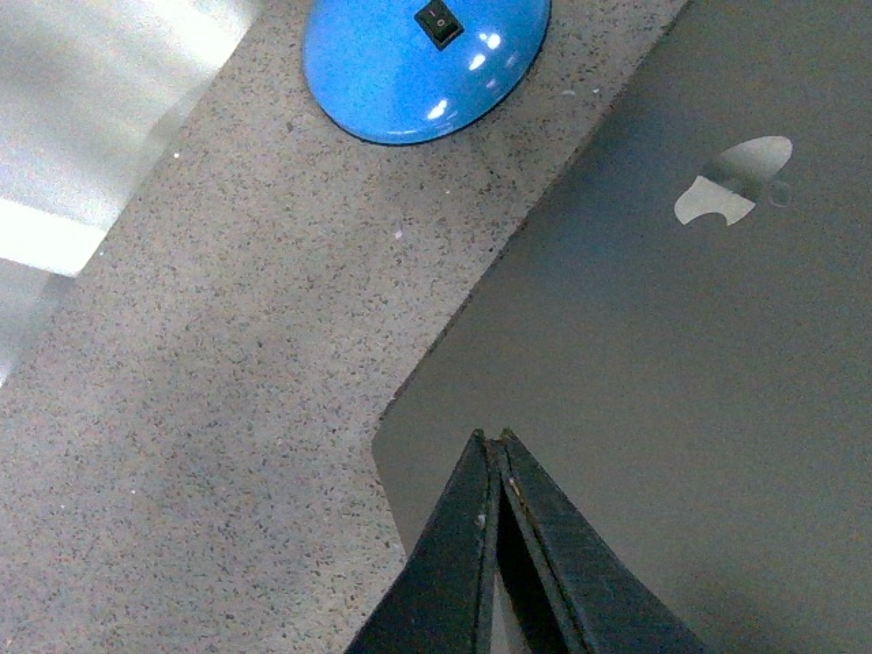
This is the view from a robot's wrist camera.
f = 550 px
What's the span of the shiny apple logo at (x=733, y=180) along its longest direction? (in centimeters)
4.4 cm

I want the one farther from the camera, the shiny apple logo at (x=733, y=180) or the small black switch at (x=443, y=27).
the small black switch

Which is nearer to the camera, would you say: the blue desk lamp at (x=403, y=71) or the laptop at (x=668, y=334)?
the laptop

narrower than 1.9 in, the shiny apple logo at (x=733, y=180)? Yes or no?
yes

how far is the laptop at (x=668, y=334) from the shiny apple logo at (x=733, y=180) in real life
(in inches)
2.8 in

